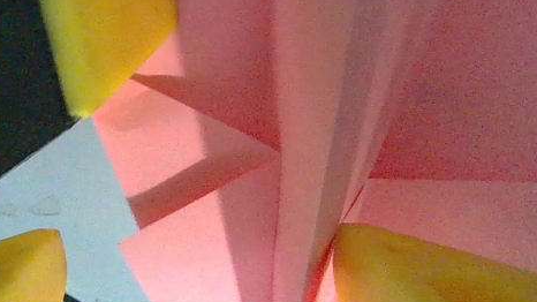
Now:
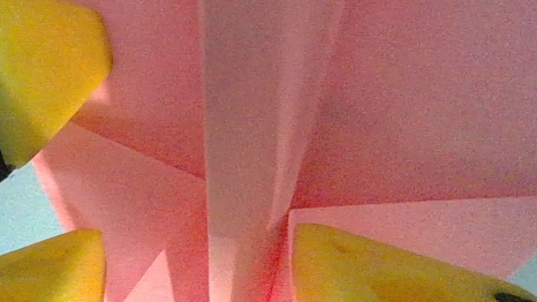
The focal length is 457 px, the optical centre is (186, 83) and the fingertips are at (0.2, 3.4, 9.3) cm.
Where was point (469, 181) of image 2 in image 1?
out of view
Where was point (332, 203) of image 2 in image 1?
[420, 176]
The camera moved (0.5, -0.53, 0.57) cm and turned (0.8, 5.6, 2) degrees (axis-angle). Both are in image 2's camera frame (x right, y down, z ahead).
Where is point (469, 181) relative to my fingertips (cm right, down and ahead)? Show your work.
Match in image 1: out of view, so can't triangulate
Depth by eye ≈ 8.6 cm
Right of the camera = (x - centre x) × depth / focal length = (469 - 186) × 8.6 / 457 = 5.3 cm
Down from the camera = (y - centre y) × depth / focal length = (181 - 83) × 8.6 / 457 = 1.8 cm
Offset = (right, down, depth) - fingertips = (5.3, 1.8, 8.6) - (0.2, 3.4, 9.3) = (5.1, -1.6, -0.7) cm
Between the fingers? no
